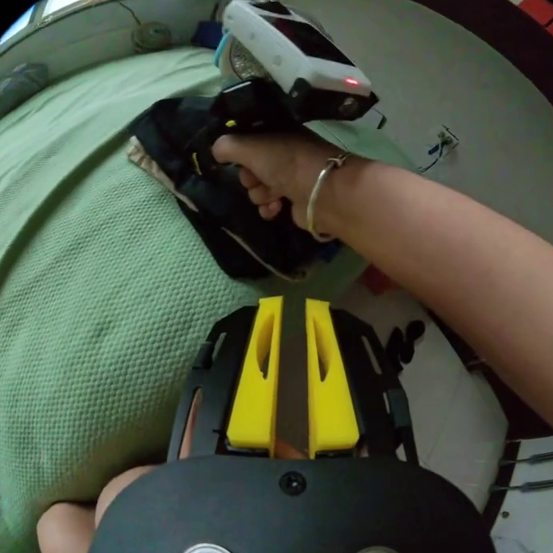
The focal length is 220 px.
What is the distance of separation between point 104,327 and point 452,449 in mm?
2142

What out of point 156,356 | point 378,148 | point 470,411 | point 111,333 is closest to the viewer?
point 111,333

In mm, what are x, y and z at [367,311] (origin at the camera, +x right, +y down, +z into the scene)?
(578, 211, 1327)

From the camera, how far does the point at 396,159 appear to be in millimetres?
934

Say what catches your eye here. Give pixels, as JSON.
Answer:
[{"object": "bed", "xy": [71, 308]}]

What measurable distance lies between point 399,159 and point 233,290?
1.092 m

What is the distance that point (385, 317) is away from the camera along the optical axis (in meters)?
1.359

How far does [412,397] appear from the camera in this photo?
1.143 m

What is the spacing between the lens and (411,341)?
1279mm

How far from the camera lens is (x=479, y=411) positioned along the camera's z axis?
124.2 cm

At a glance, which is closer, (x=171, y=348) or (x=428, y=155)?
(x=171, y=348)

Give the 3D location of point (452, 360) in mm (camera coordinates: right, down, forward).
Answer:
(1472, 646, 1399)

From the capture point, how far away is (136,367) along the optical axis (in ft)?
0.842

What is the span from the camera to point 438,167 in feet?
3.191

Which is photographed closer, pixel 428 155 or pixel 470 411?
pixel 428 155

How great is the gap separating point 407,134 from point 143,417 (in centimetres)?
154.1

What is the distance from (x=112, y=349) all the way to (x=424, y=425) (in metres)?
1.734

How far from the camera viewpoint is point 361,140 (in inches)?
33.95
